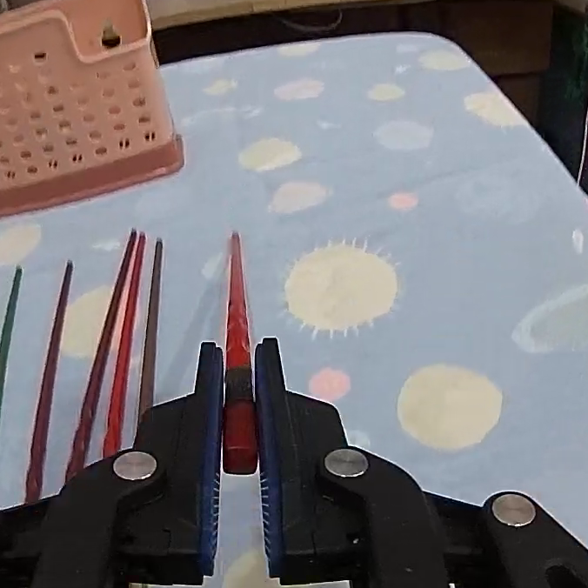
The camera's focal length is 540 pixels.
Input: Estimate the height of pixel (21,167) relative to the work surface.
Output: Its height is 1.5 inches.
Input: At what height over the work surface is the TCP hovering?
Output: The drop is 4.1 inches.
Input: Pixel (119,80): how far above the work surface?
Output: Its height is 3.2 inches.
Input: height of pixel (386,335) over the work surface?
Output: Its height is 0.0 inches.
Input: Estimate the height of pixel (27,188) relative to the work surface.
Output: It's 0.7 inches up.
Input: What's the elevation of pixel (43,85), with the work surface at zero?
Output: It's 3.8 inches up.
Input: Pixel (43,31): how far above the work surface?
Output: It's 5.3 inches up.
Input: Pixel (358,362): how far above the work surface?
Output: Its height is 0.0 inches.
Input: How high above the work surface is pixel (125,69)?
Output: It's 3.5 inches up.
